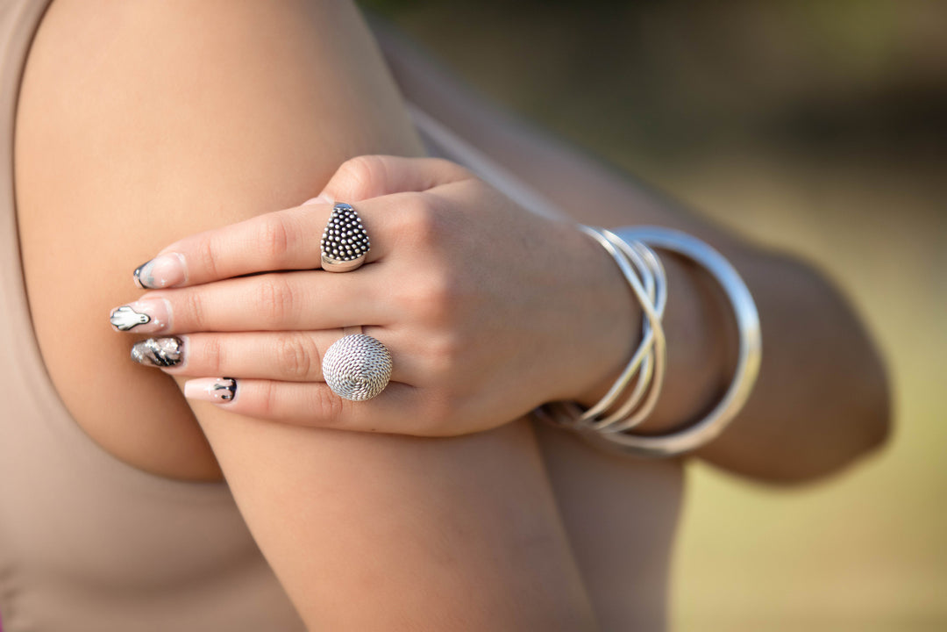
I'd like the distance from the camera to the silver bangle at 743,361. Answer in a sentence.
Seen from the camera, the silver bangle at 743,361 lies at a depth of 14.8in.
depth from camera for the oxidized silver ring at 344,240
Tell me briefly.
The depth of the oxidized silver ring at 344,240 is 10.1in.
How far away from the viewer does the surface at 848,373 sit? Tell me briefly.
The camera depth at the surface at 848,373 is 18.8in.
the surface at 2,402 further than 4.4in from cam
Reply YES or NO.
YES
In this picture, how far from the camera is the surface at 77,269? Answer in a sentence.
The range from the camera to the surface at 77,269 is 10.7in.
